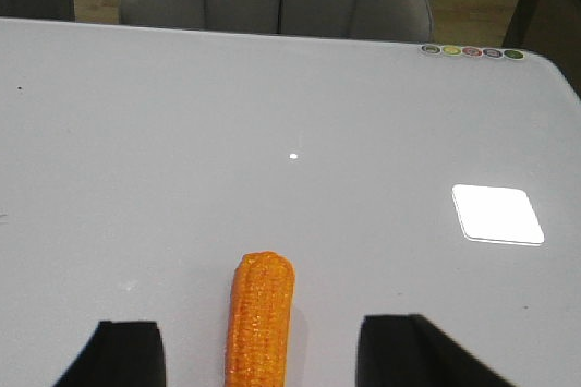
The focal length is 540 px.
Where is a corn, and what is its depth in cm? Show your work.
Location: (265, 276)
Edge pixels: (226, 342), (286, 348)
Apparent size = √((286 − 226)² + (348 − 342)²) = 60 px
Physical size ≈ 3.9 cm
Depth = focal length × physical size ÷ apparent size = 540 × 3.9 ÷ 60 = 35.1 cm
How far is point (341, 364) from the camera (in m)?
0.38
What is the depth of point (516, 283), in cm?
44.4
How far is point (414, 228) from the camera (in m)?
0.49
